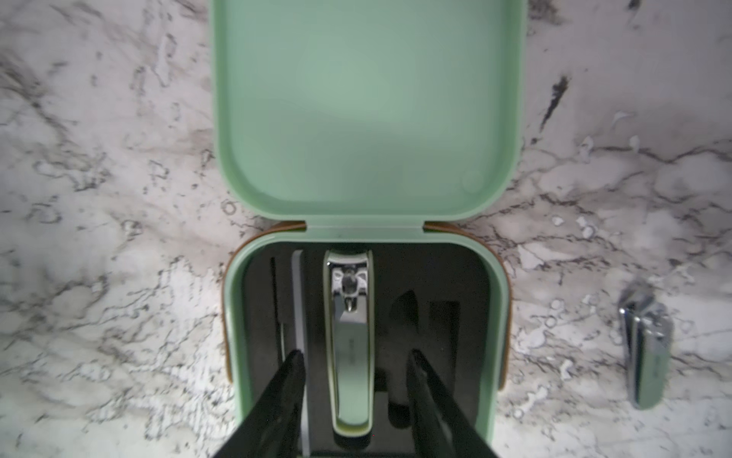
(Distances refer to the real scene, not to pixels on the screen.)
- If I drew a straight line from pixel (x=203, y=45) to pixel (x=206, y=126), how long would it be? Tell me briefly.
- approx 29 millimeters
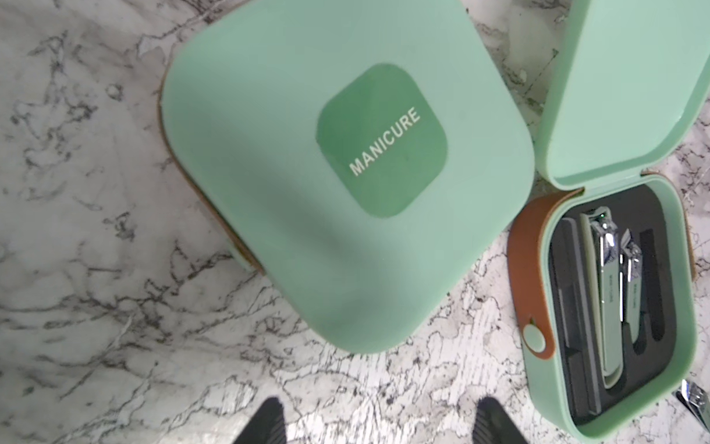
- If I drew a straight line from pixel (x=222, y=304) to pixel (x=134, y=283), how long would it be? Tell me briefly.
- approx 26 millimeters
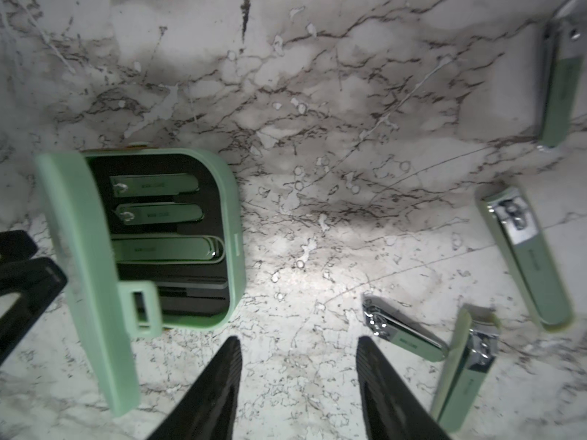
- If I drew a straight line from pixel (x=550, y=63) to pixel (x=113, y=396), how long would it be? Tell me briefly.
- approx 236 millimeters
